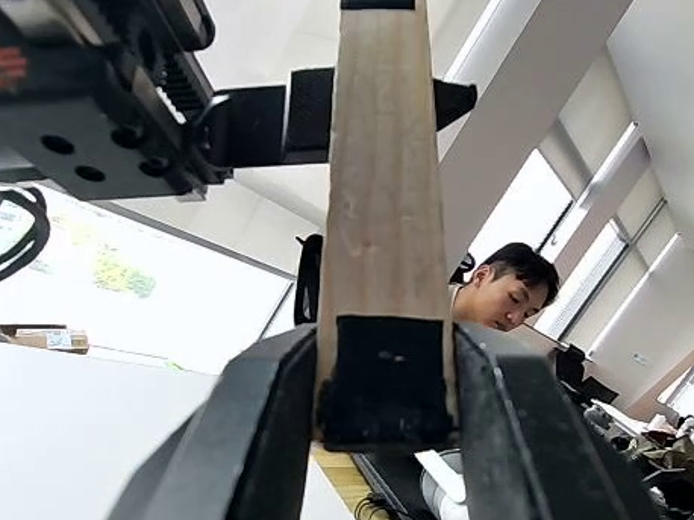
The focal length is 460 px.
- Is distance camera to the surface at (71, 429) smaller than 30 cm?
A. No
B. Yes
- A
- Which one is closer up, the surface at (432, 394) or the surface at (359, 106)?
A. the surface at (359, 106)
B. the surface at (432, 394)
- B
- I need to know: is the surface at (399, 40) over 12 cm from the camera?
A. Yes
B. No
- A
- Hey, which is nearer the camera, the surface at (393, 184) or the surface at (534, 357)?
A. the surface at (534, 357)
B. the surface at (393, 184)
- A
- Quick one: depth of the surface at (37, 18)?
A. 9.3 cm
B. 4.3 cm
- A
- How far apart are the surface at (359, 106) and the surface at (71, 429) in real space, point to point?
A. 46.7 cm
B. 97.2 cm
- A
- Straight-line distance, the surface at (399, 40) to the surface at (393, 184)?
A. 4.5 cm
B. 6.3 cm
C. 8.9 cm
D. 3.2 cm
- B
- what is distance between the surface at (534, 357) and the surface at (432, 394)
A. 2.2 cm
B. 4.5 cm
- A
